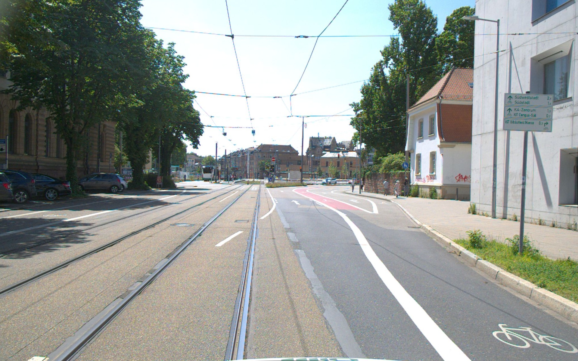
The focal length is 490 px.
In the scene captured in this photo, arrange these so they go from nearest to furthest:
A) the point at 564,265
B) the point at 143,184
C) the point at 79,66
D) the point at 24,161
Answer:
the point at 564,265, the point at 79,66, the point at 24,161, the point at 143,184

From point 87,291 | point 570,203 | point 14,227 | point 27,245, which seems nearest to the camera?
point 87,291

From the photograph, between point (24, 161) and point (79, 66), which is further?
point (24, 161)

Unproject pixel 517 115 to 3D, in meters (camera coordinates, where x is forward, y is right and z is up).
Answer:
(10.28, 4.73, 1.26)

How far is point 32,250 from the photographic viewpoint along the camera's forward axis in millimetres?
8697

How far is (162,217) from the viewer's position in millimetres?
16724

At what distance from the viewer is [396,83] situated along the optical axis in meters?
59.1

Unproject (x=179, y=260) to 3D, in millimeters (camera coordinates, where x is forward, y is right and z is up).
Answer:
(8487, -1986, -1385)

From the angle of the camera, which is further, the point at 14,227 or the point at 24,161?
the point at 24,161

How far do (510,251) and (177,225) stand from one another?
884 centimetres

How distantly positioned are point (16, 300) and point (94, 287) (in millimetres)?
969

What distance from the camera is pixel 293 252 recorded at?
991cm

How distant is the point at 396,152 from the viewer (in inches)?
2131

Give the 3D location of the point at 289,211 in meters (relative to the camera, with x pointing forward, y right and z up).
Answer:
(21.93, -0.20, -1.46)

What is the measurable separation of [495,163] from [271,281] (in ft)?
57.8

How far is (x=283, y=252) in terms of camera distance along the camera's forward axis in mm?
9877

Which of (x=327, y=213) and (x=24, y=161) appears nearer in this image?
(x=327, y=213)

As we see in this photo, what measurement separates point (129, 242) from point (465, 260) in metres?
7.35

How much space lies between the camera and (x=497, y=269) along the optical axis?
29.5ft

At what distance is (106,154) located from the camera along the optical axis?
52.7m

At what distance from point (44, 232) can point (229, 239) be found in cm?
453

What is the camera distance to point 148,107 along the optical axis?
42.5m

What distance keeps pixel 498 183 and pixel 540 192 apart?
10.8 feet
